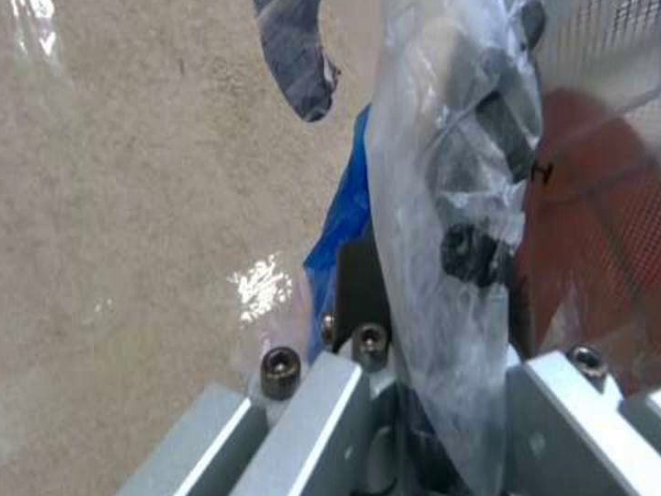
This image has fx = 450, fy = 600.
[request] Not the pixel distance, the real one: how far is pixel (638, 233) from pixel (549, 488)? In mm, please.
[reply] Approximately 161 millimeters
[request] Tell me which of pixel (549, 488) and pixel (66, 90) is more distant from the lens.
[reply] Pixel (66, 90)
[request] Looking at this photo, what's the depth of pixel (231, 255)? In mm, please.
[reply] Approximately 461 millimeters
